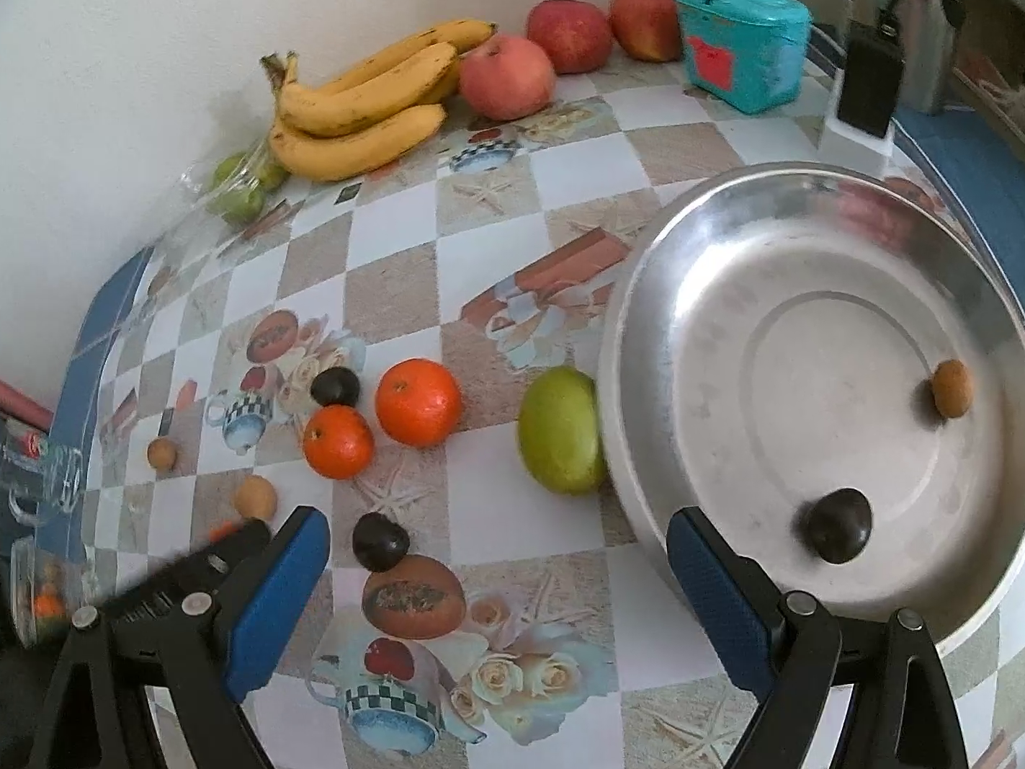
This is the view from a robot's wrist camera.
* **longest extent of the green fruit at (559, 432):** 5 centimeters
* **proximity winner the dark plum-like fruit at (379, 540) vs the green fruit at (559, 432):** The green fruit
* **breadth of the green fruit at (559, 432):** 3 centimeters
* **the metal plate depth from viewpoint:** 18 centimeters
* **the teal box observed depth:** 19 centimeters
